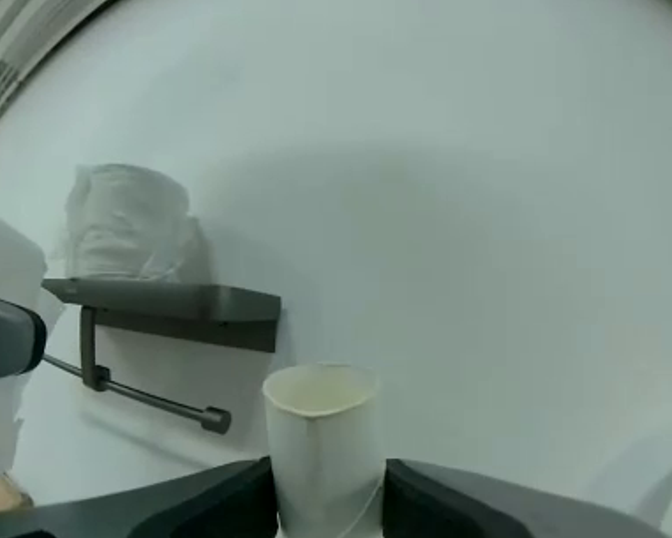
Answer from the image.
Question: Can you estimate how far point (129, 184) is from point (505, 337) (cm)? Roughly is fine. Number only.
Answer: 33

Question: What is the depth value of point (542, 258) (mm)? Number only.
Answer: 201

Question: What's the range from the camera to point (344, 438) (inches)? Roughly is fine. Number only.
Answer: 3

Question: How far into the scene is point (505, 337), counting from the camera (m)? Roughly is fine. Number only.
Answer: 0.19

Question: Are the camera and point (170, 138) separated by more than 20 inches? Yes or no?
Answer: no

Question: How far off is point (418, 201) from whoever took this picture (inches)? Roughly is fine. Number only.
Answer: 9

